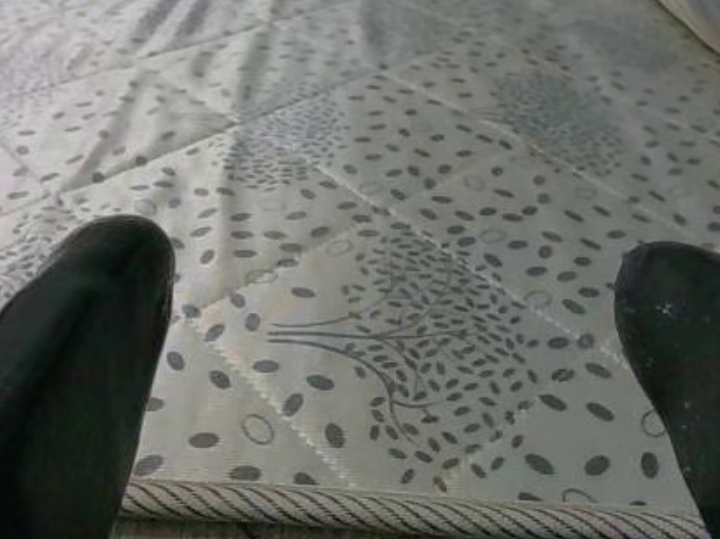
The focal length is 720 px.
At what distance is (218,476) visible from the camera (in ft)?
0.686

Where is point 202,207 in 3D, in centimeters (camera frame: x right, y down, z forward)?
(-6.8, -2.7, 30.4)

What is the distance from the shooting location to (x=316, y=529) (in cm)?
20.2

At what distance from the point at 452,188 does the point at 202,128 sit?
0.129 m

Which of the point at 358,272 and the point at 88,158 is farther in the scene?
the point at 88,158

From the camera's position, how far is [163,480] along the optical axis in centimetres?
20.7

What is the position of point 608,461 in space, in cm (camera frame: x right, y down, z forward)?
(7.4, 5.7, 21.9)

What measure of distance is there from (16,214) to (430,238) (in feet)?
0.567

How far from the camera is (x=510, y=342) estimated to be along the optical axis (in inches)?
9.92

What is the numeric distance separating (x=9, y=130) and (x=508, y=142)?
0.817ft

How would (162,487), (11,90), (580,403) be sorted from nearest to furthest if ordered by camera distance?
(162,487), (580,403), (11,90)

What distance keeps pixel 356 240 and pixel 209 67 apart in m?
0.180

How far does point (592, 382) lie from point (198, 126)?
0.733 feet

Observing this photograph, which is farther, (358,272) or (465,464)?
(358,272)

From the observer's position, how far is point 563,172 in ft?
1.112

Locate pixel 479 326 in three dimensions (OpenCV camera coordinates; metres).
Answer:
(0.042, 0.020, 0.257)

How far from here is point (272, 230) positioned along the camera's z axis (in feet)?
0.960

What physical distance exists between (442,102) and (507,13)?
15.7cm

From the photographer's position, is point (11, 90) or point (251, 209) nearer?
point (251, 209)

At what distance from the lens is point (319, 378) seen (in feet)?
0.775

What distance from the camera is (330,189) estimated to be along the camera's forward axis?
1.038ft

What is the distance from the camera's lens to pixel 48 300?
0.074 meters

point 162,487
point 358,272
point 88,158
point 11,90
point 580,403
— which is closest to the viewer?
point 162,487
